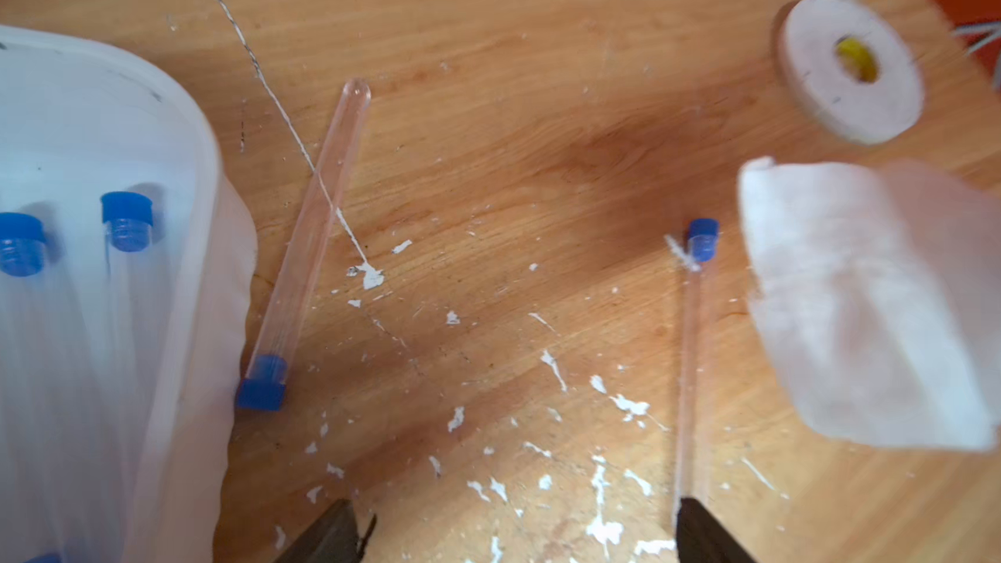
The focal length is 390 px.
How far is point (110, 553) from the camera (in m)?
0.14
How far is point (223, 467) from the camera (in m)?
0.16
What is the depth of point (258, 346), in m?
0.17
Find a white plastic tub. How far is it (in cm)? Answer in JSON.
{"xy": [74, 122], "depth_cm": 15.3}
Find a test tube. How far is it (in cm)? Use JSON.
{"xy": [273, 357], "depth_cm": 17.2}
